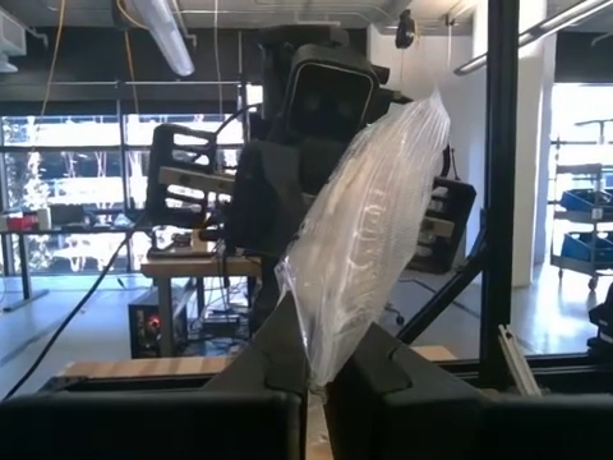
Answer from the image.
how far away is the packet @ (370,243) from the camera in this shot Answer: 8.5 cm
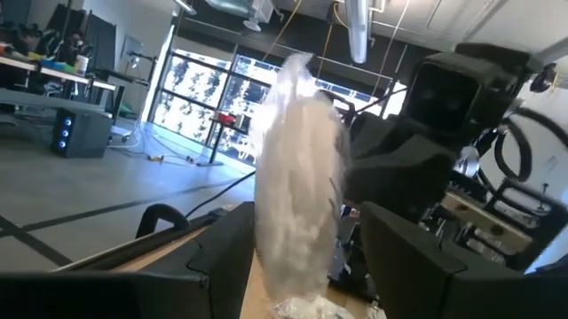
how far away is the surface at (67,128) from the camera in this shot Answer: 306.2 cm
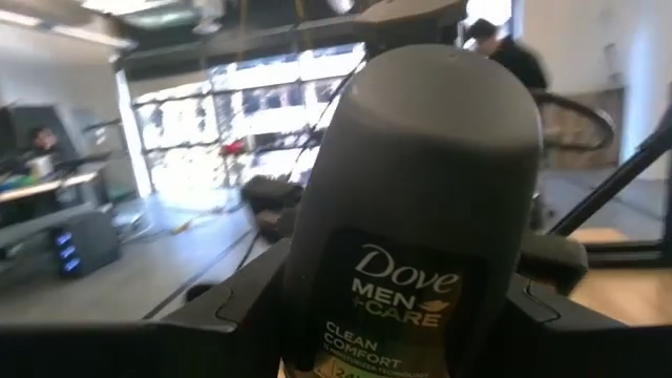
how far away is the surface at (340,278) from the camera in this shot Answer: 6.7 cm
